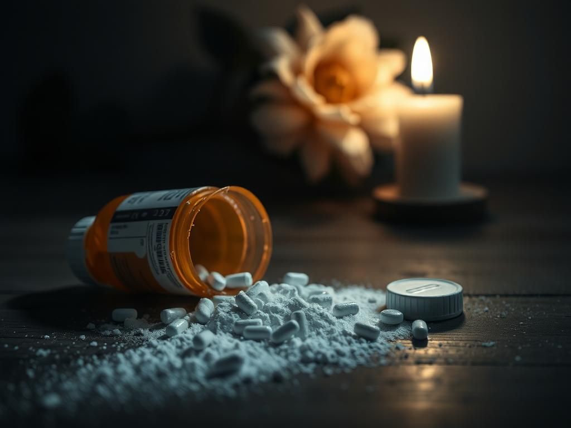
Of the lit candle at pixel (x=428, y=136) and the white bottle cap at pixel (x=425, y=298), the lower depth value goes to the white bottle cap.
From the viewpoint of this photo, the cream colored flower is 55 cm away.
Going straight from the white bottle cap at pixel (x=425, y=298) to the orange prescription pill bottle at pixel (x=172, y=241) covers 9 cm.
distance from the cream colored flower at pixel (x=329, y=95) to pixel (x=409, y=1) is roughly 11 cm
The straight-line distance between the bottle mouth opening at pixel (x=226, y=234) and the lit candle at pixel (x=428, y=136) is 14 cm.
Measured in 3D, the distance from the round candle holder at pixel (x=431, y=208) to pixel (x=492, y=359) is 18 cm.
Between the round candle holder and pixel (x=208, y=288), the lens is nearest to pixel (x=208, y=288).
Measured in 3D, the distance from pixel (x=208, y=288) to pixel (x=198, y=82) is 28 cm.
